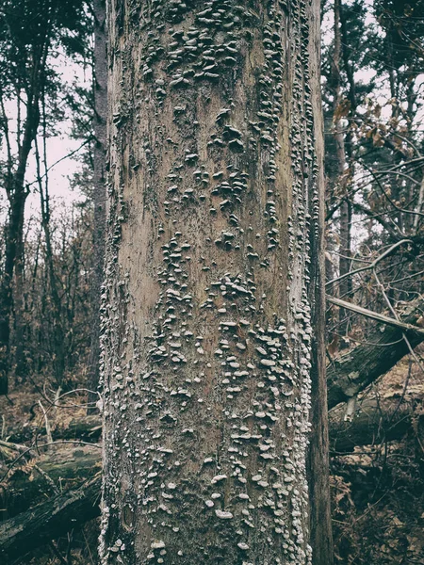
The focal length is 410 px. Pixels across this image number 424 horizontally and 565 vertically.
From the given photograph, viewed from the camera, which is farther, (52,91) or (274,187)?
(52,91)

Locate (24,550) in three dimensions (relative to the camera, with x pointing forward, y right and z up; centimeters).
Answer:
(258, -119, -170)

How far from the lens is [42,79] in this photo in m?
9.12

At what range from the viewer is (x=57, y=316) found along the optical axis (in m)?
7.87

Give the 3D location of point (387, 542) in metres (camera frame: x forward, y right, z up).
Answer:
(3.06, 1.32, -1.96)

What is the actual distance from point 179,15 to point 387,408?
3.42 metres

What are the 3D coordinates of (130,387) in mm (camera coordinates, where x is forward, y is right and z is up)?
(1131, -227, -292)

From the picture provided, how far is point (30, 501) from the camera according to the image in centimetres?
330

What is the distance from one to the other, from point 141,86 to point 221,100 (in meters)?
0.25

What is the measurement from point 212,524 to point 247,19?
133cm

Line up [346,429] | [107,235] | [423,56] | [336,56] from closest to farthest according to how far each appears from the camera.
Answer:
[107,235]
[346,429]
[423,56]
[336,56]

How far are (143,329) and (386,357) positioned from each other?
2.31m

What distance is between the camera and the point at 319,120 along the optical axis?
138 centimetres

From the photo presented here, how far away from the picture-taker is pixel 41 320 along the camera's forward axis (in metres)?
9.47

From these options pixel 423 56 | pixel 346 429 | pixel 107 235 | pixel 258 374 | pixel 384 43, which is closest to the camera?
pixel 258 374

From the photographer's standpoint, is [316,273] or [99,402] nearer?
[316,273]

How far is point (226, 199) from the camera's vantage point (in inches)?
42.8

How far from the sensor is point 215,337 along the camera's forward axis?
1062mm

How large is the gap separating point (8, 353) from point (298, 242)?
992cm

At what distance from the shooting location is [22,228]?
9773mm

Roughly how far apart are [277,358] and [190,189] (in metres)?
0.51

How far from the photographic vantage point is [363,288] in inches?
152

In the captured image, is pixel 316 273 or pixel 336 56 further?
pixel 336 56
